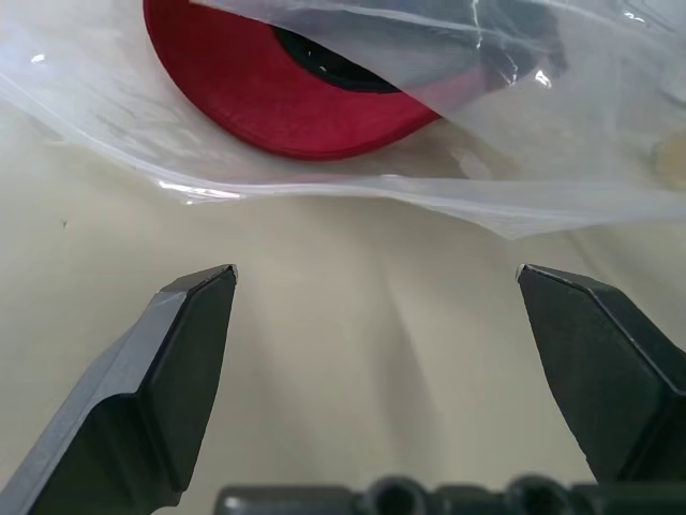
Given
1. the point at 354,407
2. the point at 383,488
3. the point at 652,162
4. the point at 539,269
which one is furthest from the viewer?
the point at 652,162

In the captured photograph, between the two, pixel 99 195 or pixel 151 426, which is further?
pixel 99 195

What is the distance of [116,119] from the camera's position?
0.157m

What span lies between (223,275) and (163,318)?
25 millimetres

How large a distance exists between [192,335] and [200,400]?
13 millimetres

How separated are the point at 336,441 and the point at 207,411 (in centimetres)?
5.6

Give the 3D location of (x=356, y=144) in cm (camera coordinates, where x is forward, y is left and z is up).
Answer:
(17.4, -0.5, 4.8)

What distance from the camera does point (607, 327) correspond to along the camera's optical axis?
7.1 cm

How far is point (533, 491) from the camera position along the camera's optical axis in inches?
2.20

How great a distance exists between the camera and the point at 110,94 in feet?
0.534

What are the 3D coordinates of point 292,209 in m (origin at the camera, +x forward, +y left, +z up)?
(0.167, 0.020, 0.020)

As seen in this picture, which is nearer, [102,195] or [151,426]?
[151,426]

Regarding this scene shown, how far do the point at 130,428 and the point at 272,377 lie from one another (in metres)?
0.067

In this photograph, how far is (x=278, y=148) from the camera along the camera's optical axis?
0.169m

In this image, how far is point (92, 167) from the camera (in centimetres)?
14.3

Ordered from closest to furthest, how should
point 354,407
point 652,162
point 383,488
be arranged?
point 383,488 → point 354,407 → point 652,162

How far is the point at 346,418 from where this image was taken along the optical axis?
0.425ft

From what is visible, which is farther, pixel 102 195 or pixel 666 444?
pixel 102 195

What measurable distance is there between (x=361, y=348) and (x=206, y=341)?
2.99 inches

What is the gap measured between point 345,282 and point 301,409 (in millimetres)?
52

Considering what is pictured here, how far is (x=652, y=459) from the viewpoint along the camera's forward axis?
6.3 cm

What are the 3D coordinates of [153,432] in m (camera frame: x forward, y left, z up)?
(0.061, 0.028, -0.025)

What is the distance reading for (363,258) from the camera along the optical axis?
170mm
